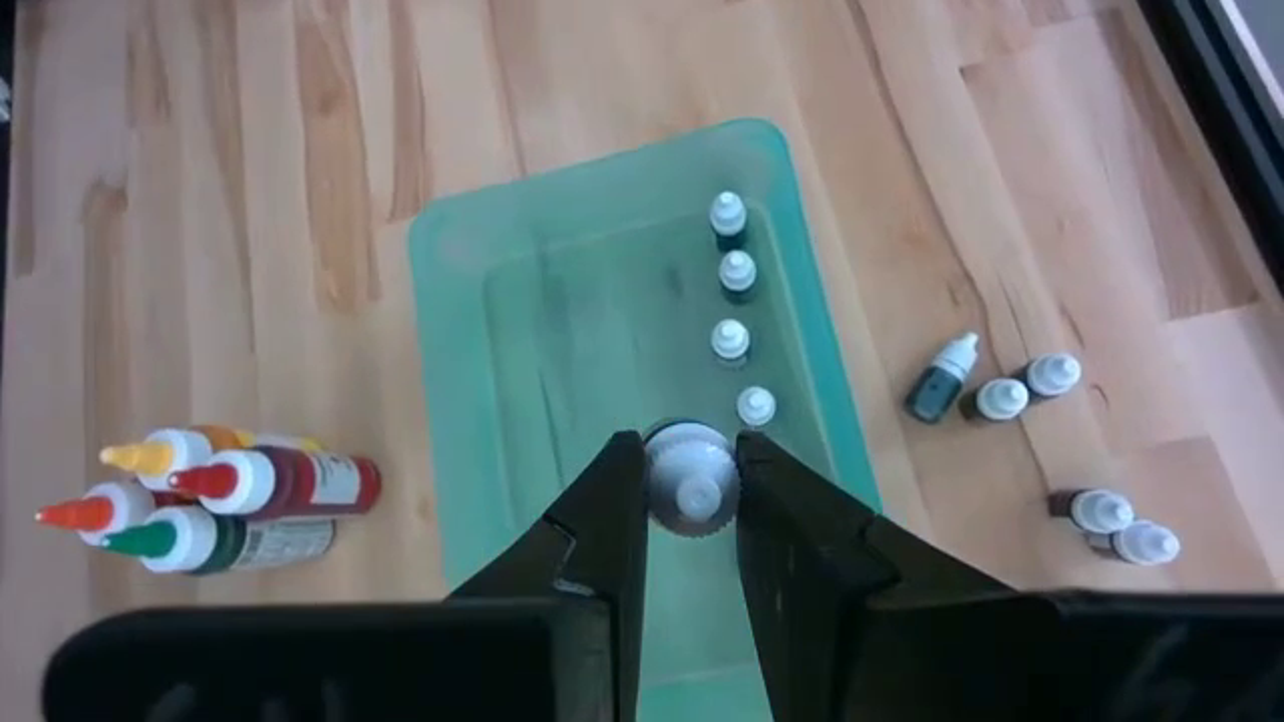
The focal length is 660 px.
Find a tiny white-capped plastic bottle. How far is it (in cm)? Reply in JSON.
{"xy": [693, 478], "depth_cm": 9.4}
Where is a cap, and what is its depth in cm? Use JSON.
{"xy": [755, 402], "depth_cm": 29.5}
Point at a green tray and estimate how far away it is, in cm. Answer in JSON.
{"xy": [572, 303], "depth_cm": 36.8}
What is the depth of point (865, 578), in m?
0.062
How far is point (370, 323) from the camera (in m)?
0.389
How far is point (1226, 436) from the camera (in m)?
0.295
